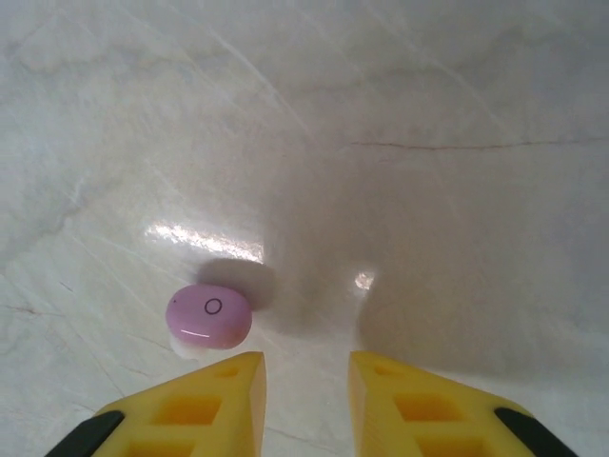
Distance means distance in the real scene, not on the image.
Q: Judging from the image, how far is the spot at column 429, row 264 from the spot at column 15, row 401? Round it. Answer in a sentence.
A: It's about 18 cm.
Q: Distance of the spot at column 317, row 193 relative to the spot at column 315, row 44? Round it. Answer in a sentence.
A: I get 3 cm.
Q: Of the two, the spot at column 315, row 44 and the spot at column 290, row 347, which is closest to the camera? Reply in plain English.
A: The spot at column 315, row 44, by the look of it.
